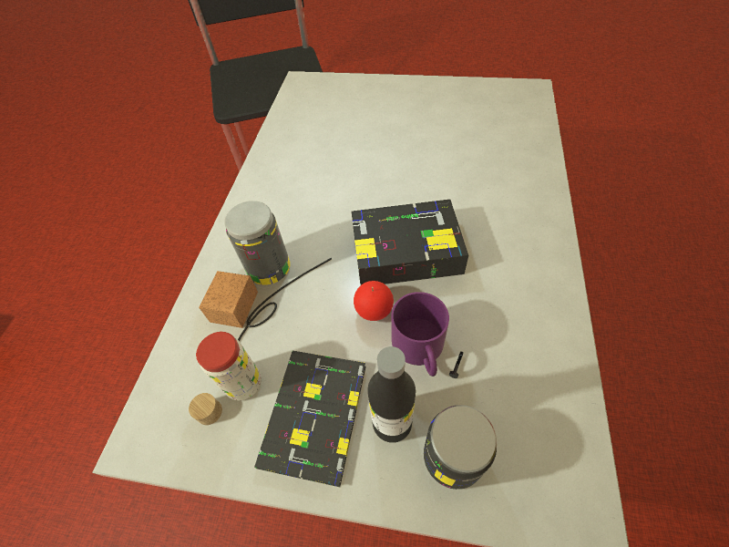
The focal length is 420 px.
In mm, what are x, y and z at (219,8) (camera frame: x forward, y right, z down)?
(1577, -550, -1001)

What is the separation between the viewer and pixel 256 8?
1.609m

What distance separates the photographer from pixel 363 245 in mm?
758

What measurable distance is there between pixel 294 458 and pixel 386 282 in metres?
0.334

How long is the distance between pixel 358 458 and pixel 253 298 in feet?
1.108

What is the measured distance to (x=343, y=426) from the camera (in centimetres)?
61.8

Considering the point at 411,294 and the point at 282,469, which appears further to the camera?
the point at 411,294

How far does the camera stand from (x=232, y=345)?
579 millimetres

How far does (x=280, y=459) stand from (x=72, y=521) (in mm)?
1030

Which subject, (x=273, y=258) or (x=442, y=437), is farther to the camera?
(x=273, y=258)

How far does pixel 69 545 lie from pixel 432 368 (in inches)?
48.51

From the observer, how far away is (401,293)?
0.763 metres

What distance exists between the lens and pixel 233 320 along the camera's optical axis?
72.0cm

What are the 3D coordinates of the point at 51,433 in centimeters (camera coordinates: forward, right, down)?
(134.2, -100.7, 51.5)

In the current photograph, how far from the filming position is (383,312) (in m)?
0.694

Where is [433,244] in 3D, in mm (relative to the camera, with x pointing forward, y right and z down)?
(749, 124, -52)

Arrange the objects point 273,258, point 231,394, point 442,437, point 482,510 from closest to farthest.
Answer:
point 442,437, point 482,510, point 231,394, point 273,258

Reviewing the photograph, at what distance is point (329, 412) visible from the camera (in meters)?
0.631

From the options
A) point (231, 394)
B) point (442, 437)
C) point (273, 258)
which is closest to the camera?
point (442, 437)

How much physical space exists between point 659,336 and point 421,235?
1138mm

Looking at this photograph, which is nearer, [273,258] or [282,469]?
[282,469]

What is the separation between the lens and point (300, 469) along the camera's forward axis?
1.924 ft

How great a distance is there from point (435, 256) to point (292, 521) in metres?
0.897
